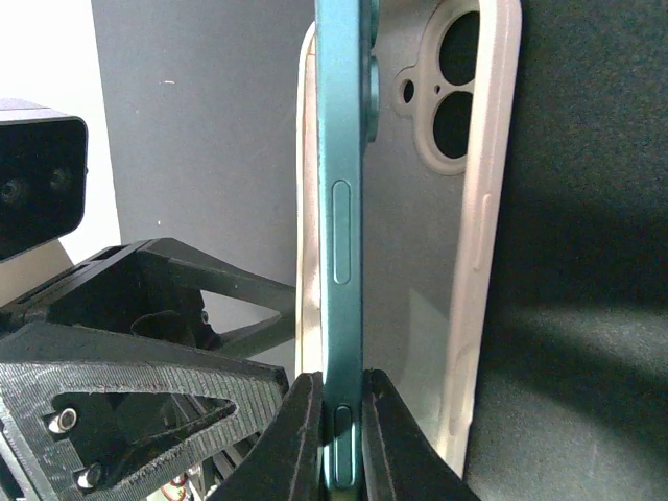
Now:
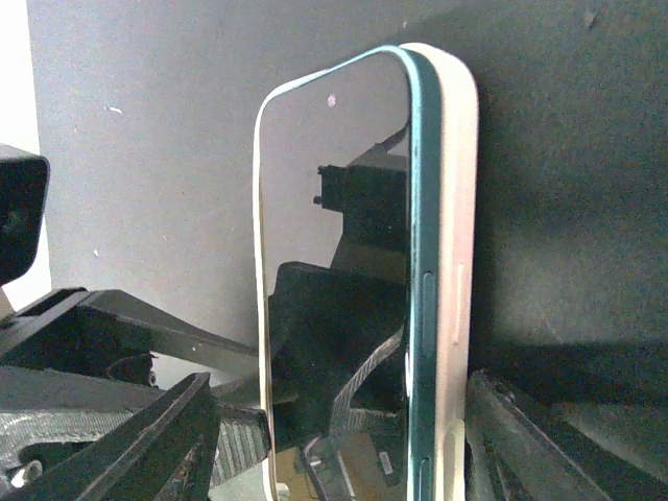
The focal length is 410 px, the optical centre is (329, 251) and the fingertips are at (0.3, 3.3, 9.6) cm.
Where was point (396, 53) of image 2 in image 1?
out of view
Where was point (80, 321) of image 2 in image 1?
[140, 264]
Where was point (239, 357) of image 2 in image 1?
[277, 293]
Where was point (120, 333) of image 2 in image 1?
[173, 274]
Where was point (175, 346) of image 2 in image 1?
[220, 284]
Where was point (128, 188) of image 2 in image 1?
[183, 150]
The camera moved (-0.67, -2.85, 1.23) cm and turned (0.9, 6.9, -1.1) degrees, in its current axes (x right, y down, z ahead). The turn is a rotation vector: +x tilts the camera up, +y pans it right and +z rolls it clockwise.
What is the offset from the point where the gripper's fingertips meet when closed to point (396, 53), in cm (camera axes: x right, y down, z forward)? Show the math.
Same point in image 1: out of view, so can't triangulate
Estimated depth ≈ 8.6 cm
Right of the camera = (x − centre x) × depth ÷ focal length = (396 − 329) × 8.6 ÷ 410 = 1.4 cm
Down from the camera = (y − centre y) × depth ÷ focal length = (53 − 251) × 8.6 ÷ 410 = -4.2 cm
From the fingertips = (right, down, depth) − fingertips = (1.4, -4.2, 8.6) − (0.3, 3.3, 9.6) = (1.1, -7.5, -1.0) cm
Is that point where the fingertips would close? no
